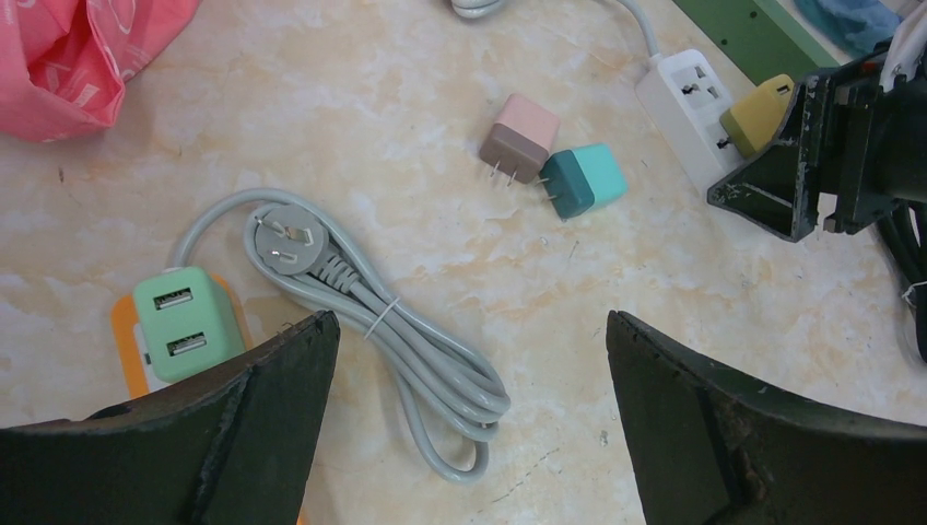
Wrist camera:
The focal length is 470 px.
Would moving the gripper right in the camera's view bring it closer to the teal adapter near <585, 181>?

Yes

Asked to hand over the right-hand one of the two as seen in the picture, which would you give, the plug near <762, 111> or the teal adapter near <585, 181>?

The plug

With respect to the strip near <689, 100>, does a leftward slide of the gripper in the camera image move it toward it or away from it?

Away from it

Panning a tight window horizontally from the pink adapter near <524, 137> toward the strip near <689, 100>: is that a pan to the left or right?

Right

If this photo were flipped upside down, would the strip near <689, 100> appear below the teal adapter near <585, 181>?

Yes

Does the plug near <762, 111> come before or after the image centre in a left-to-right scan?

After

